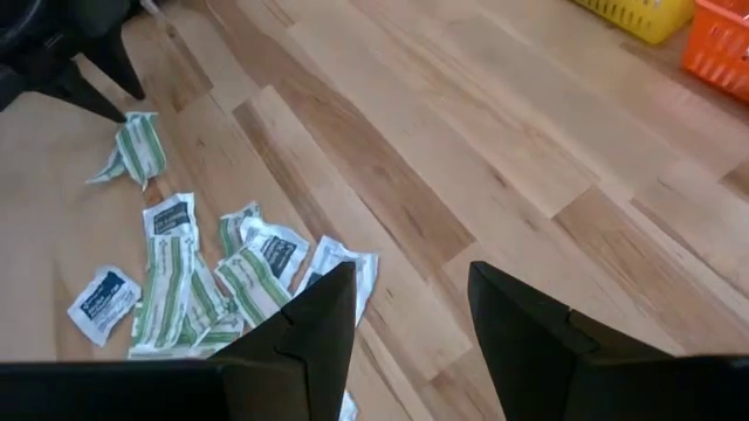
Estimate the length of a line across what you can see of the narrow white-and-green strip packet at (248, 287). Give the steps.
Actual span ≈ 3.4 cm
Edges: (232, 299), (271, 271)
Span in pixels = √((271 − 232)² + (299 − 271)²) = 48 px
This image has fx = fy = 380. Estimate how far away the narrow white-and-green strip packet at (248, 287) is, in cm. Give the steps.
Depth = focal length × actual span ÷ span in pixels = 380 × 3.4 ÷ 48 = 26.9 cm
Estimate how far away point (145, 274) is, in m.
0.29
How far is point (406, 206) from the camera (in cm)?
26.9
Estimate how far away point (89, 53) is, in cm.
34.5
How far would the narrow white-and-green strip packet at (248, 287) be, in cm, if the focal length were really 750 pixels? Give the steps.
Depth = focal length × actual span ÷ span in pixels = 750 × 3.4 ÷ 48 = 53.1 cm
